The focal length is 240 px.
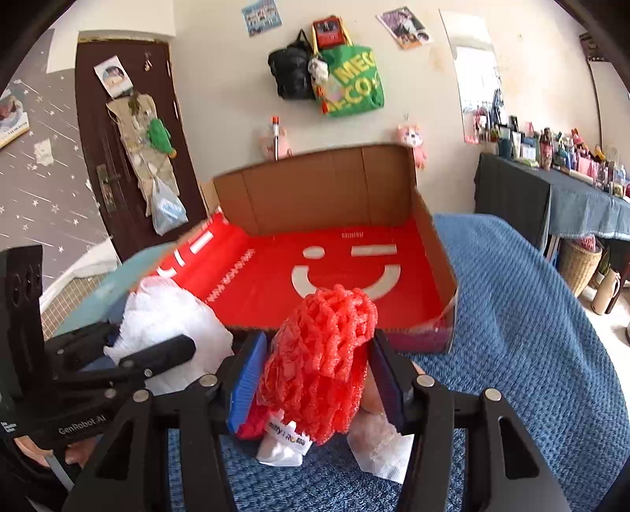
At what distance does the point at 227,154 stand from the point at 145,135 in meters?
0.566

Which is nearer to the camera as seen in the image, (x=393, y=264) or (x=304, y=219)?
(x=393, y=264)

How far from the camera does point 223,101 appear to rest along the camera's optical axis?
1.132m

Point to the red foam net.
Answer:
(319,355)

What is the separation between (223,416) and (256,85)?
1538 millimetres

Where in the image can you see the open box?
[429,252]

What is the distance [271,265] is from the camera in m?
0.345

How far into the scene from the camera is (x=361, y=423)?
13.4 centimetres

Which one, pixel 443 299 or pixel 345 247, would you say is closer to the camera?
pixel 443 299

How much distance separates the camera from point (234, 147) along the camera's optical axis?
4.289 feet

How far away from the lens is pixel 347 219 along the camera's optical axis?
39.5cm

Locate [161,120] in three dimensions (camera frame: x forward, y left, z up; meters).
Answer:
(0.979, 0.901, 0.890)

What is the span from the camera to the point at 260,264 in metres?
0.355

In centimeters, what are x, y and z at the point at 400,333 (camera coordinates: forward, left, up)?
(15.7, -5.9, -4.1)

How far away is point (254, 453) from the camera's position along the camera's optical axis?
0.133 meters

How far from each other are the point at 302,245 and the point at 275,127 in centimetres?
105.5

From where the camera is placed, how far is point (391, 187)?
13.55 inches

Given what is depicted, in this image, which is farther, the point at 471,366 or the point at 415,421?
the point at 471,366

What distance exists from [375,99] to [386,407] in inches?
49.28
